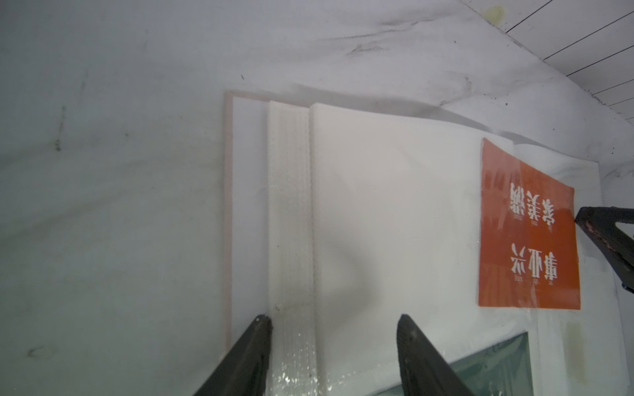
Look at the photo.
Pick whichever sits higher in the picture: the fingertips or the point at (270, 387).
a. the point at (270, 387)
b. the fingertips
b
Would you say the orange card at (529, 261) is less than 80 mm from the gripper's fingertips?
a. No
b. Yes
a
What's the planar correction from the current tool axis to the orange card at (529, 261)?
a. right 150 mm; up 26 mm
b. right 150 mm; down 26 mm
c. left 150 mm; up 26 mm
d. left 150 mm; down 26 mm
b
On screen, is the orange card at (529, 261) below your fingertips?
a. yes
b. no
b
